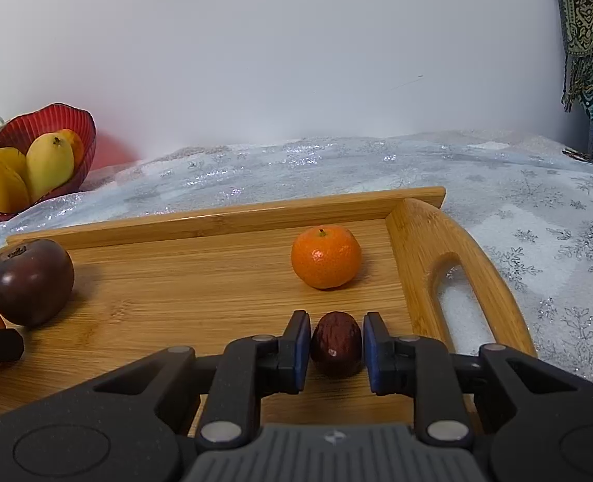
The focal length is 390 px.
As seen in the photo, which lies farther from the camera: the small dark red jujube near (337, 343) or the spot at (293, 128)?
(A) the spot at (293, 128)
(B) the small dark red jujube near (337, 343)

(A)

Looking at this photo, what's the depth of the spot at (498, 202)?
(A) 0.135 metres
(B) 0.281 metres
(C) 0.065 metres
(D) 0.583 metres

(B)

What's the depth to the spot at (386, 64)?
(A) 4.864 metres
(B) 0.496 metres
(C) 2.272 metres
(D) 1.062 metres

(B)

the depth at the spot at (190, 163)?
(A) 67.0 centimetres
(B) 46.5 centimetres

(B)

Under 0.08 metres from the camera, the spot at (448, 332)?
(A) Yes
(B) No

(B)

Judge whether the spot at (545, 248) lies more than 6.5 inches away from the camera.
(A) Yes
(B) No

(A)

